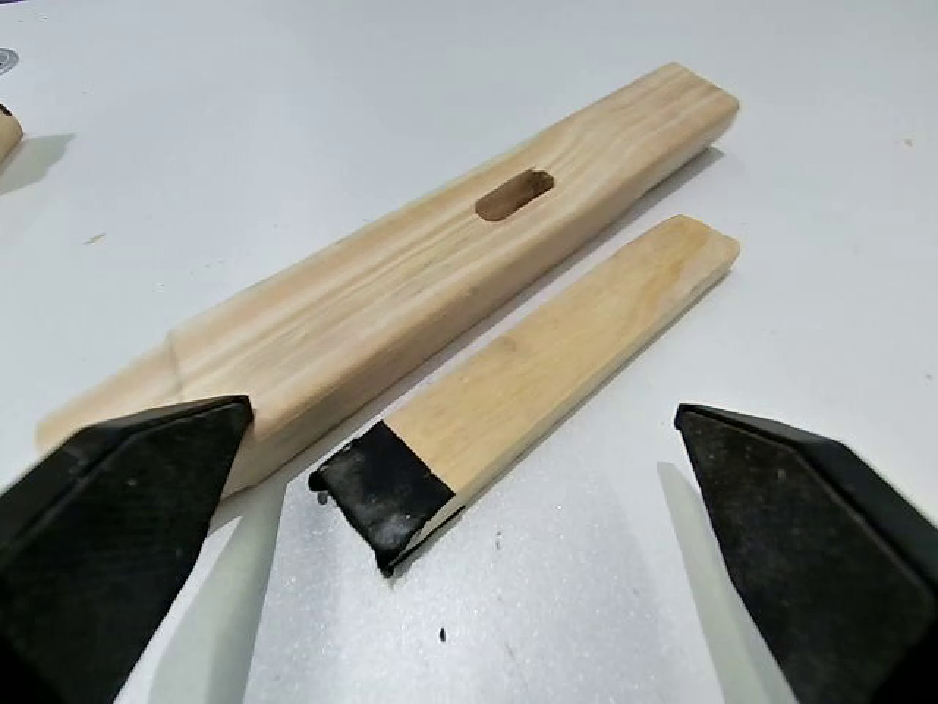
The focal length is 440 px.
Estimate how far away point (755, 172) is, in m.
0.18
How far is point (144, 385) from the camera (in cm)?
10.9
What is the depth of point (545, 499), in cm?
11.4
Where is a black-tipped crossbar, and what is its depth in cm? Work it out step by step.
Pixel: (559, 352)
Edge pixels: (498, 337), (566, 416)
Span in the image = sqrt((566 - 498)**2 + (416 - 337)**2) = 104 px
True span ~ 2.9 cm
Distance from the camera = focal length * true span / span in the image = 440 * 2.9 / 104 = 12.3 cm
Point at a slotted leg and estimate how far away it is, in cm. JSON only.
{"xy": [427, 264], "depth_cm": 13.1}
